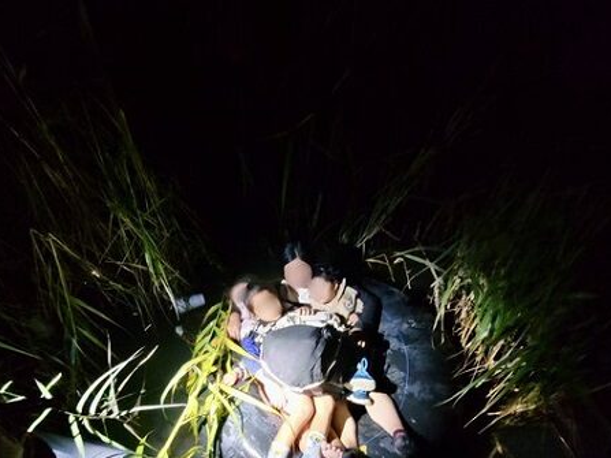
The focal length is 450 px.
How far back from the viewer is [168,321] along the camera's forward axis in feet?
5.68

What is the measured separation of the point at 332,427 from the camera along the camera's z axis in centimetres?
138

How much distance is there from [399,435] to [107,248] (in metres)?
1.13

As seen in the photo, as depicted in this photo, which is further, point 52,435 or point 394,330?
point 394,330

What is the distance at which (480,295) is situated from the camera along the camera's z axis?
1.55m

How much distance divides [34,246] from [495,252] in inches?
57.5

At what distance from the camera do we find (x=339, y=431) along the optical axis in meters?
1.38

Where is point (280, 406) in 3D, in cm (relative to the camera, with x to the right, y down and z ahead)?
(-8, 57, 144)

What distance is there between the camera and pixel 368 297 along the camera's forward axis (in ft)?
5.52

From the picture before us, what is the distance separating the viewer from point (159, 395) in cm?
155

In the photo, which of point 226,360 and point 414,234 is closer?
point 226,360

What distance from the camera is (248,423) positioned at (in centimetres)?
143

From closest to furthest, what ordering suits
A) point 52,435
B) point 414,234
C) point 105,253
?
point 52,435, point 105,253, point 414,234

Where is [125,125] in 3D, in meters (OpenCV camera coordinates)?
(-0.57, -0.33, 1.38)

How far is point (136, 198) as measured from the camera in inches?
61.2

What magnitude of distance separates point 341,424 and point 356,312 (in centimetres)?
40

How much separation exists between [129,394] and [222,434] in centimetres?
32

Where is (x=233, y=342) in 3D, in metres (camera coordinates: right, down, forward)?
(-0.26, 0.40, 1.57)

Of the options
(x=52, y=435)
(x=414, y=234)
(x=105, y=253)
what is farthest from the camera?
(x=414, y=234)

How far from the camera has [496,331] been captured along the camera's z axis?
4.77 feet

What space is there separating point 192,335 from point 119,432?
407mm

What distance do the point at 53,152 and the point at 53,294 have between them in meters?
0.46

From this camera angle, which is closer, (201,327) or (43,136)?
(43,136)
